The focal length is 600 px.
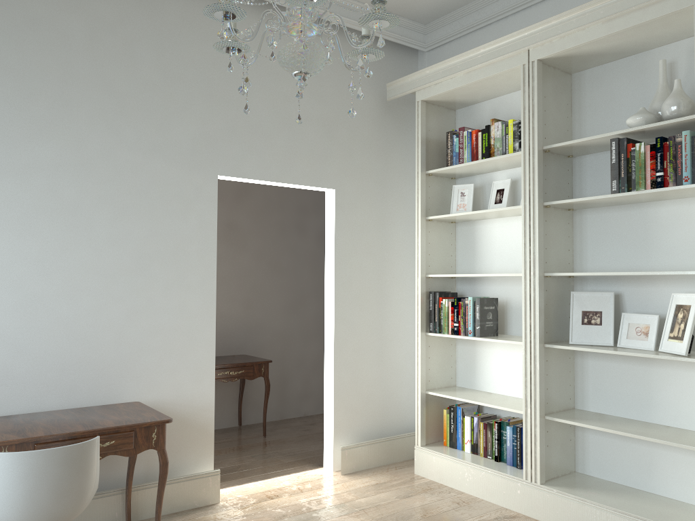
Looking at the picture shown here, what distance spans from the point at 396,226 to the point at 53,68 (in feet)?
8.34

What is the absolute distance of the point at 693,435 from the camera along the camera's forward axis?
3009mm

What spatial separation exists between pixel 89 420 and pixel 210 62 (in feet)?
7.31

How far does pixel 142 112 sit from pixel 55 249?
36.7 inches

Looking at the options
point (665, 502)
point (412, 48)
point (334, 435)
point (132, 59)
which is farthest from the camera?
point (412, 48)

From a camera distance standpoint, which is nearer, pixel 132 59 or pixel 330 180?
pixel 132 59

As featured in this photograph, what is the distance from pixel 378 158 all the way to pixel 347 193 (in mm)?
413

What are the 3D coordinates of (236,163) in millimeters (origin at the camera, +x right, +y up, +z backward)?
(-712, 621, -3863)

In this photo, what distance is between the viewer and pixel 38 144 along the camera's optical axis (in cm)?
318

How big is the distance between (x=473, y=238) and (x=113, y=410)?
8.58ft

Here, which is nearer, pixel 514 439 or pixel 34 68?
pixel 34 68

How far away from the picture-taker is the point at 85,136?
3.32 metres

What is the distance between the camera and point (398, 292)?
15.3ft

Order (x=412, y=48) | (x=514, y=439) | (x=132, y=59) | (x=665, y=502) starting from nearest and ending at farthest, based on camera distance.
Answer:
(x=665, y=502) < (x=132, y=59) < (x=514, y=439) < (x=412, y=48)

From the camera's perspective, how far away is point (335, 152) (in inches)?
171

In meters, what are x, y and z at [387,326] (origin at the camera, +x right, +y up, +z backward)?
(0.30, -0.50, -4.57)

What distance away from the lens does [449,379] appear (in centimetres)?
439

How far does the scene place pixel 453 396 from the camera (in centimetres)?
402

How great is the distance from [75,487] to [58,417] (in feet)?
2.46

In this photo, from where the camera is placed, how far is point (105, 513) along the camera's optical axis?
3239mm

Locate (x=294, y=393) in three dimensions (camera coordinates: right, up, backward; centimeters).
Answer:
(-52, -132, -595)

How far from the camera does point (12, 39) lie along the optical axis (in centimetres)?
312

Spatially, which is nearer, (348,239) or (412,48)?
(348,239)
